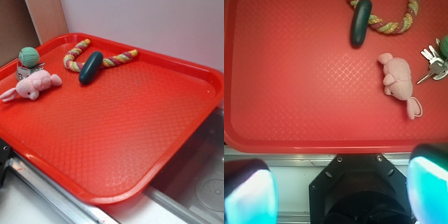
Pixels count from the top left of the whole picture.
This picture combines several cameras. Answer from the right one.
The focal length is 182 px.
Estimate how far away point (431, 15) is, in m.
0.298
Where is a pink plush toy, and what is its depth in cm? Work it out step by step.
Pixel: (398, 79)
Edges: (384, 90), (412, 82)
Size in the image = √((412 - 384)² + (90 - 82)²) = 29 px
Physical size ≈ 4.2 cm
Distance from the camera = focal length · physical size / size in the image = 182 · 4.2 / 29 = 26.4 cm
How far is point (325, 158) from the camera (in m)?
0.281
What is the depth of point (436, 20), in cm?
29.8
